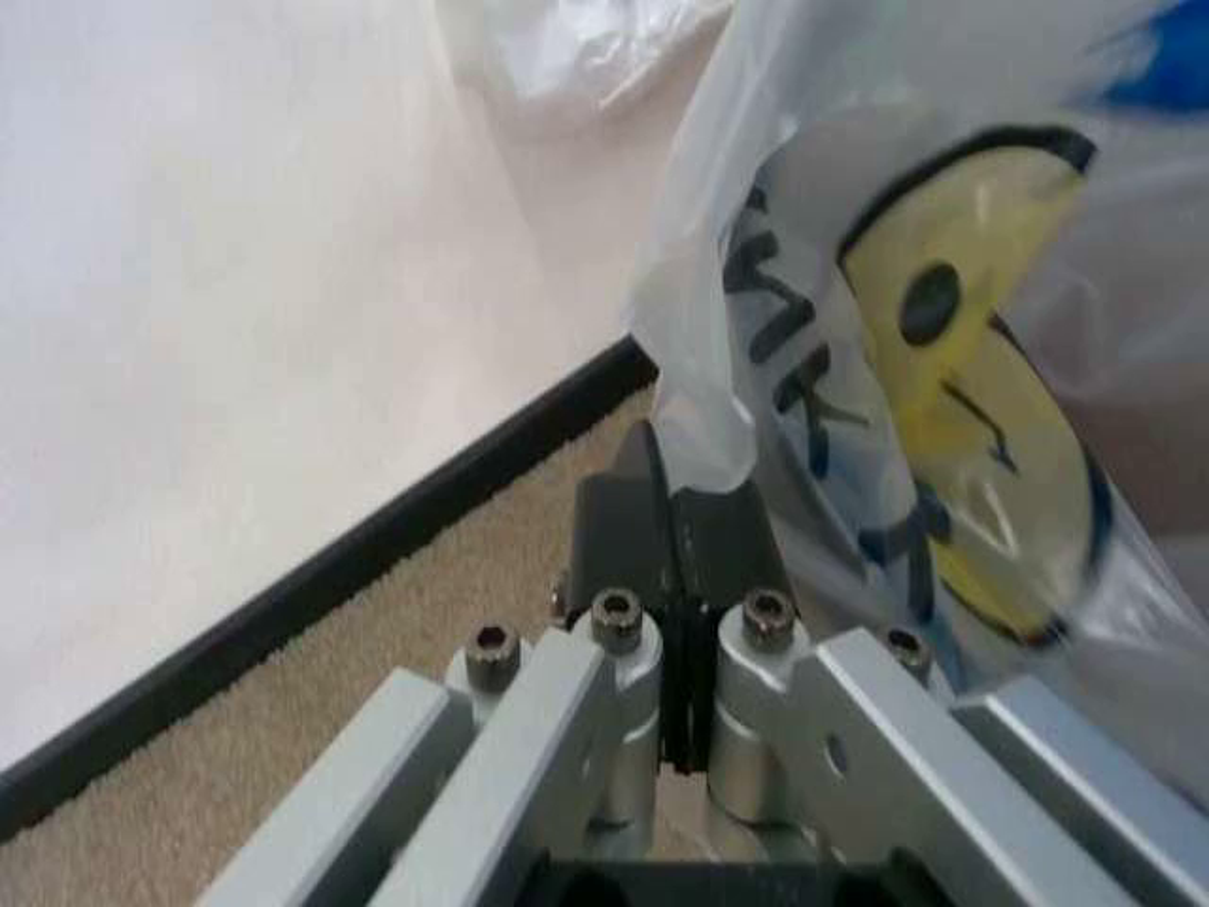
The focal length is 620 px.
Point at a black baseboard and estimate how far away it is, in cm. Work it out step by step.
Pixel: (378, 548)
Edge pixels: (300, 565), (330, 609)
Apparent size = sqrt((330 - 300)^2 + (609 - 565)^2) = 53 px
Actual size: about 4.0 cm
Distance from the camera = focal length * actual size / apparent size = 620 * 4.0 / 53 = 46.8 cm
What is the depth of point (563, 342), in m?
0.48
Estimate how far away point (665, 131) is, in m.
0.42
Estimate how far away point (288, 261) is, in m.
0.35
